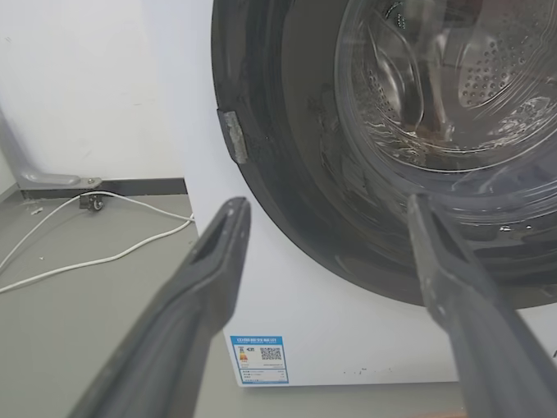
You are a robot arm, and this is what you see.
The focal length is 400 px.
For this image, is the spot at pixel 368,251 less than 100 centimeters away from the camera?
yep
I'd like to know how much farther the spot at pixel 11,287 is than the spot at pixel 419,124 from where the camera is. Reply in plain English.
Relative to the camera, the spot at pixel 11,287 is deeper than the spot at pixel 419,124 by 58.9 centimeters.
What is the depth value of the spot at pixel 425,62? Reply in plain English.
The photo places the spot at pixel 425,62 at a depth of 37.7 centimeters.
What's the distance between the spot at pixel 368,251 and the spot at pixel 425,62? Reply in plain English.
Going straight from the spot at pixel 368,251 to the spot at pixel 425,62 covers 20.4 centimeters.
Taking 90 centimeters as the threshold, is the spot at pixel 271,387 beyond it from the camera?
nope
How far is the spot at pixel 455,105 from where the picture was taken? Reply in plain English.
The range from the camera to the spot at pixel 455,105 is 40.1 centimeters.
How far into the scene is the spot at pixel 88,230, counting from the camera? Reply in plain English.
In camera coordinates, the spot at pixel 88,230 has a depth of 115.3 centimeters.
